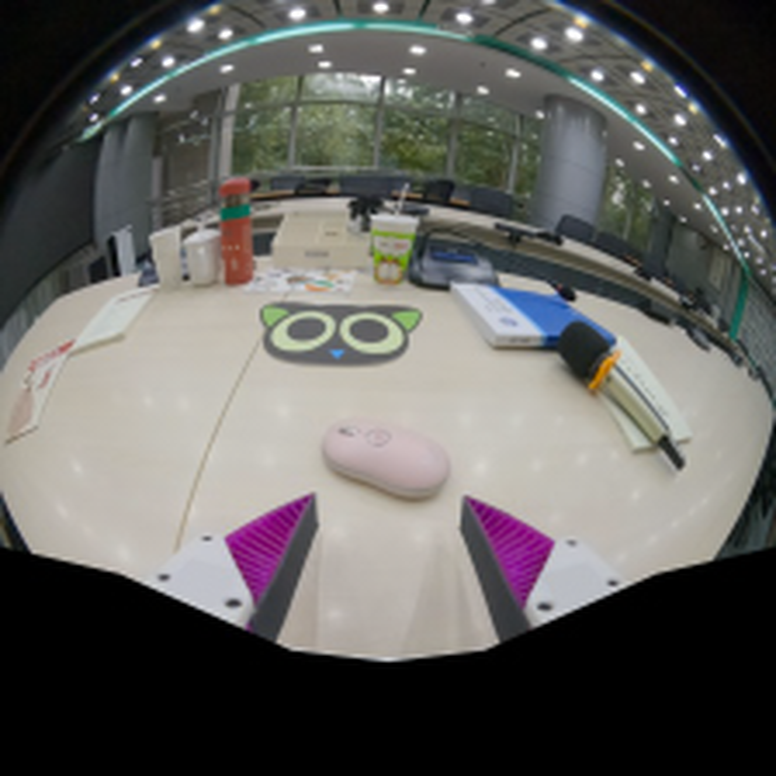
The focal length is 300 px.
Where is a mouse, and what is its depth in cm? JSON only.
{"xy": [400, 462], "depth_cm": 22.5}
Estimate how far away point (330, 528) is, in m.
0.203
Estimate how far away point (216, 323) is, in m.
0.412
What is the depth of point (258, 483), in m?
0.223
